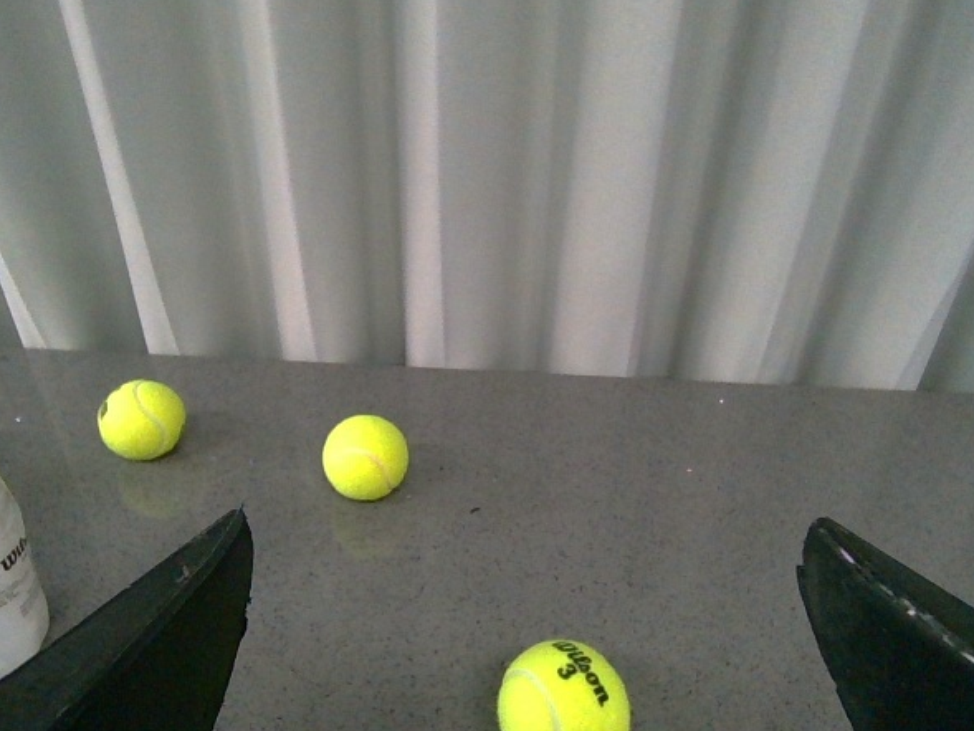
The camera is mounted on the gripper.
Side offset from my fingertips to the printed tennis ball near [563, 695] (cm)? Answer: right: 3.9
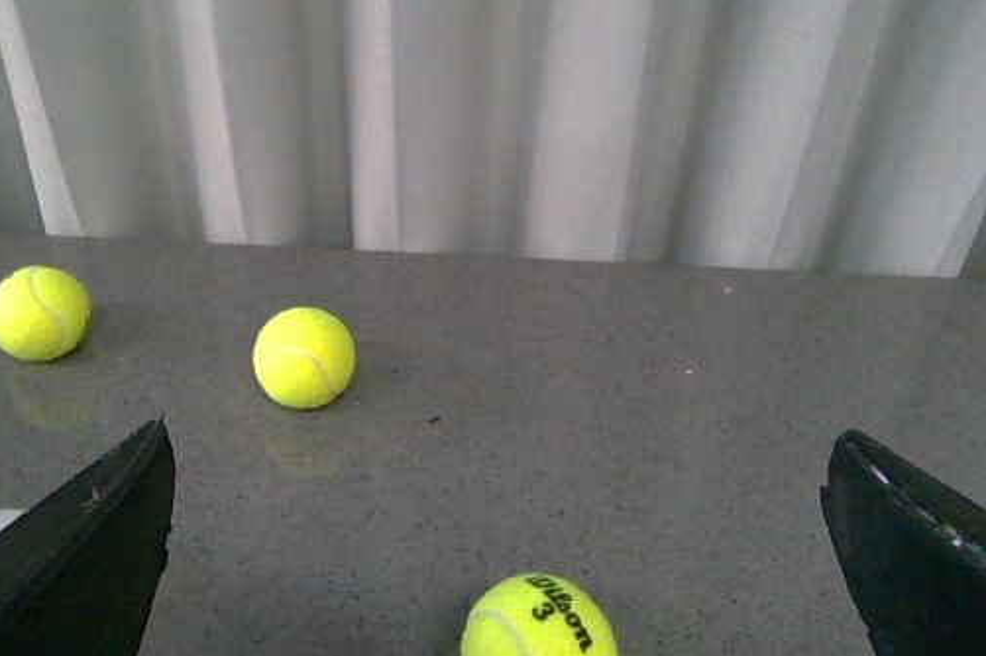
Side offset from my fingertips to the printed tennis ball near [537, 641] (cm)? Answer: right: 3.7
